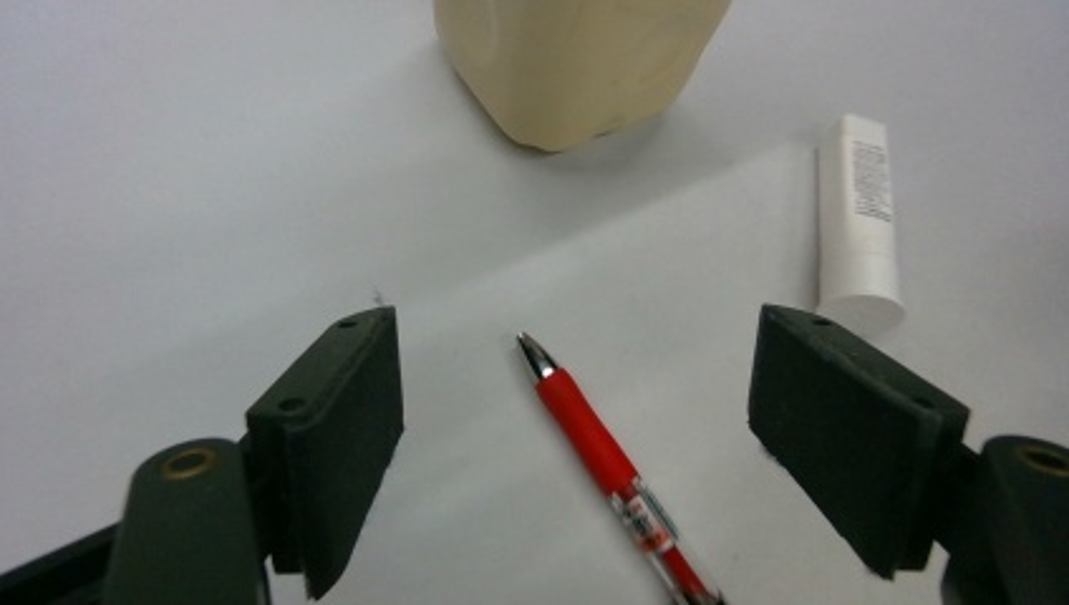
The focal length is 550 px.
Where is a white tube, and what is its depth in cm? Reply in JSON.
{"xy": [858, 306], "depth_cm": 18.3}
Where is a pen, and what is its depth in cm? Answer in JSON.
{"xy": [611, 467], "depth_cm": 15.6}
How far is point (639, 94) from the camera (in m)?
0.195
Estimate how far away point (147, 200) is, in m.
0.178
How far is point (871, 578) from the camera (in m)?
0.164
